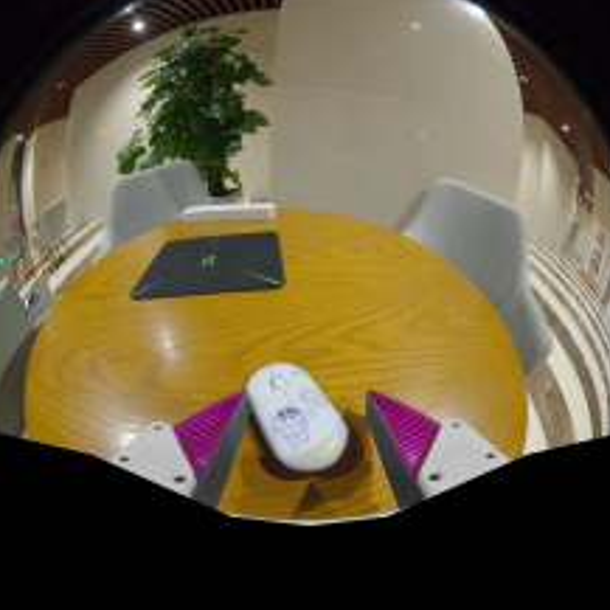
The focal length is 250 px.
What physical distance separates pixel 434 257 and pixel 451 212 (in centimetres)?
60.7

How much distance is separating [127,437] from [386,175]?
115.7 cm

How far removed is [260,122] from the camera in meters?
1.383

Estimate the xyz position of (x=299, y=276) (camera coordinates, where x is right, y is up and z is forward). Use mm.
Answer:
(-9, 42, 368)

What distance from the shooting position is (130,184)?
2.756 feet

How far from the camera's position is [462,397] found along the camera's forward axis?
0.206 m

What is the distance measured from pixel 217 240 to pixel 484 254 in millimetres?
1008

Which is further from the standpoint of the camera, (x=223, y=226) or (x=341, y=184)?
(x=341, y=184)

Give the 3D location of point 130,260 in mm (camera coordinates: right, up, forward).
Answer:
(-367, 93, 414)

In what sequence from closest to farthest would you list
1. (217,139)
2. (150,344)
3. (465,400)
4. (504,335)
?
(465,400) → (150,344) → (504,335) → (217,139)

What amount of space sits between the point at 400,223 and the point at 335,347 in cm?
101.2

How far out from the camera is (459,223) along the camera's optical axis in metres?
0.848

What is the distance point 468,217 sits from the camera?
0.822 meters

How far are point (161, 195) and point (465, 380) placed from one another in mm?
1305

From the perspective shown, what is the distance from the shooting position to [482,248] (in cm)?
82.3

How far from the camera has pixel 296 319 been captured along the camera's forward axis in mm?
297

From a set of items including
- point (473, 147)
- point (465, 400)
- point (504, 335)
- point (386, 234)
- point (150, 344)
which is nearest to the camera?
point (465, 400)

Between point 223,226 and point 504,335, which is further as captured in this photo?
point 223,226

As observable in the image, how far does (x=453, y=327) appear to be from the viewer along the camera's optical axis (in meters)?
0.291

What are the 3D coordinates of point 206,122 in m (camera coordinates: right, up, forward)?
(-0.639, 1.167, 1.146)

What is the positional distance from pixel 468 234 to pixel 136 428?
1.163 m

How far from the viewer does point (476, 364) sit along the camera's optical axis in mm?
240

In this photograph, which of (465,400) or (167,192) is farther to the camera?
(167,192)
